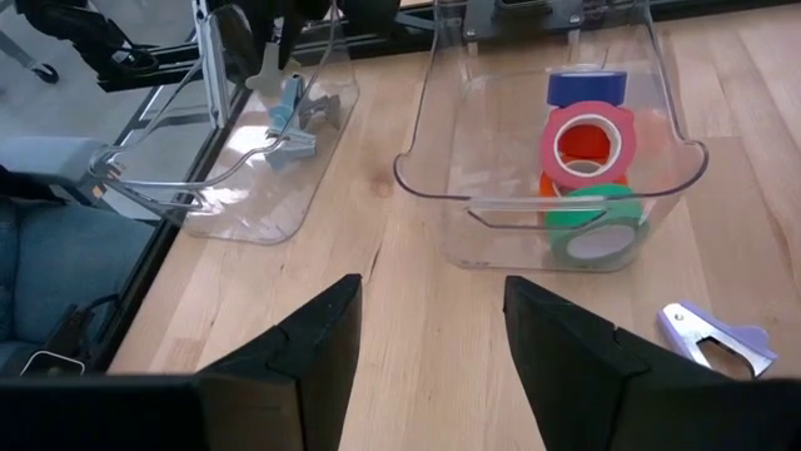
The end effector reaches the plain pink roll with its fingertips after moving 12 centimeters right, 3 centimeters up and 20 centimeters forward.
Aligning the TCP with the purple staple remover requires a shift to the right.
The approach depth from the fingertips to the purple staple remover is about 11 centimeters.
